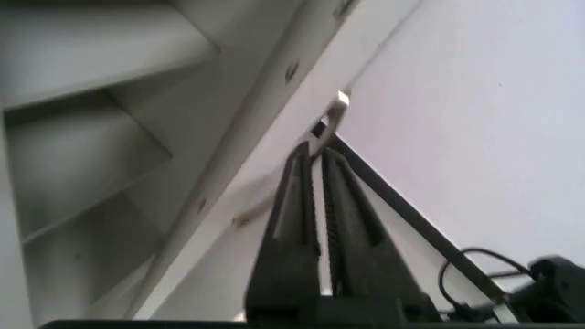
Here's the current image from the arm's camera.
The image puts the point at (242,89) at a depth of 29 cm.
